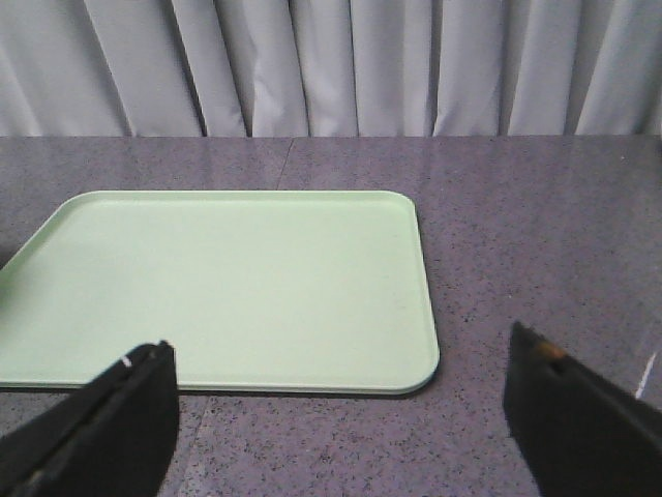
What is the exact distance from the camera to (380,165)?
64.2 cm

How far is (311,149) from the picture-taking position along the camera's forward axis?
2.254ft

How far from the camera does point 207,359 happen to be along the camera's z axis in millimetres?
376

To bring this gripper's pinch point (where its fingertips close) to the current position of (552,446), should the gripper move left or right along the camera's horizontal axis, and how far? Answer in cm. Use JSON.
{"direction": "right", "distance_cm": 3.9}

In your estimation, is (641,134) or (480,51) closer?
(480,51)

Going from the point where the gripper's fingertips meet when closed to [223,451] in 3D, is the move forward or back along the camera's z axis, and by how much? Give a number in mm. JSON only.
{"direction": "forward", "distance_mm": 203}

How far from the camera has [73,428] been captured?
0.260ft

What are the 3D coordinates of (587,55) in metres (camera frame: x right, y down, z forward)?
(0.322, -0.224, 0.637)

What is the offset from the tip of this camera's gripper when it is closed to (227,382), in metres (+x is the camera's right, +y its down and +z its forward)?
(-0.072, 0.067, 0.232)

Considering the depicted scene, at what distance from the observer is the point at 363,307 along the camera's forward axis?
0.42 m

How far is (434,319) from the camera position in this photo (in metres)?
0.41

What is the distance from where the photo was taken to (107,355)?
385 mm

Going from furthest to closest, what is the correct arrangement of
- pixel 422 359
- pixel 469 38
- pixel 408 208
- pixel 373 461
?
1. pixel 469 38
2. pixel 408 208
3. pixel 422 359
4. pixel 373 461

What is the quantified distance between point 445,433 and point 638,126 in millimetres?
567

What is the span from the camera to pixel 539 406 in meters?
0.10

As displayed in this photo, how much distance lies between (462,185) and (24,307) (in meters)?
0.46

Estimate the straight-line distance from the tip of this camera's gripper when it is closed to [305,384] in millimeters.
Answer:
237

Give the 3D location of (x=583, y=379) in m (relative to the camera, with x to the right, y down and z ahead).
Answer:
(0.045, 0.025, 0.089)

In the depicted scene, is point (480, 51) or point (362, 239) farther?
point (480, 51)

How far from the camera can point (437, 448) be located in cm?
31.6

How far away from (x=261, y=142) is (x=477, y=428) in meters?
0.50

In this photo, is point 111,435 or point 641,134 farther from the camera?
point 641,134

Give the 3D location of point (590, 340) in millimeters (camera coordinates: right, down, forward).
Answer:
(197, 78, 386)

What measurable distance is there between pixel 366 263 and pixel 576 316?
17.7cm

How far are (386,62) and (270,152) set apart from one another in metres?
0.19

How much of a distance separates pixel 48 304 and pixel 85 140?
37.6 cm

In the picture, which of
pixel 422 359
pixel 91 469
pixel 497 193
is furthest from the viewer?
pixel 497 193
